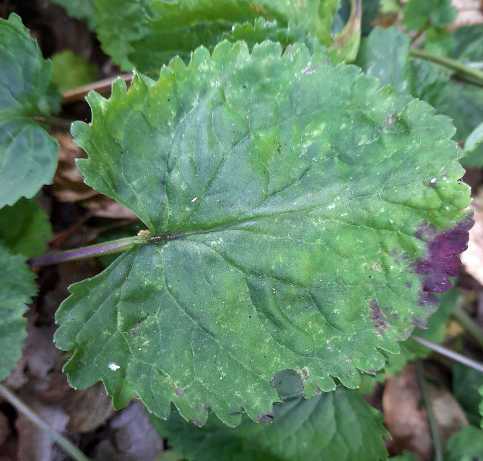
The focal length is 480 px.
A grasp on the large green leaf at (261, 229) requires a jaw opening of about eight centimetres.
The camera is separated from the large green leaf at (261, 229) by eleven centimetres.
